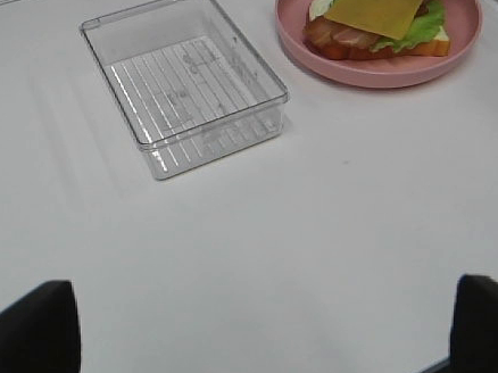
Query: What's the approach-axis offset to the plate at (396, 72) from the fingertips, in meters? Round it.
Result: 0.41
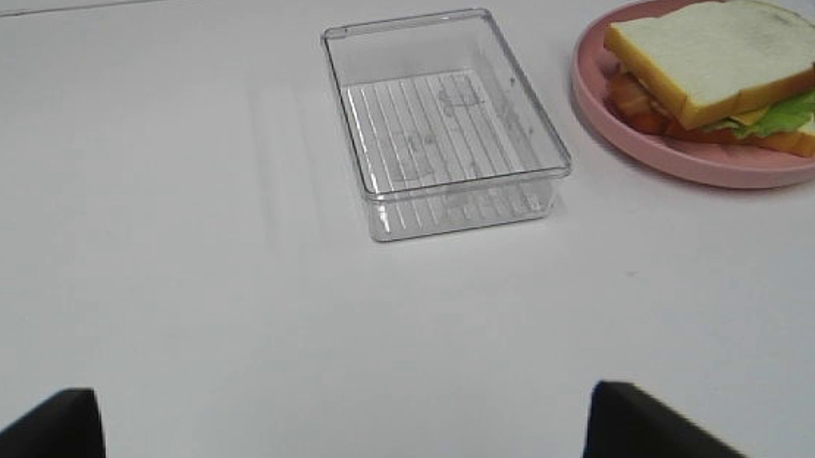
Query: What's the approach-axis offset to the plate at (708, 163) from the fingertips, in meters? Round it.
Result: 0.36
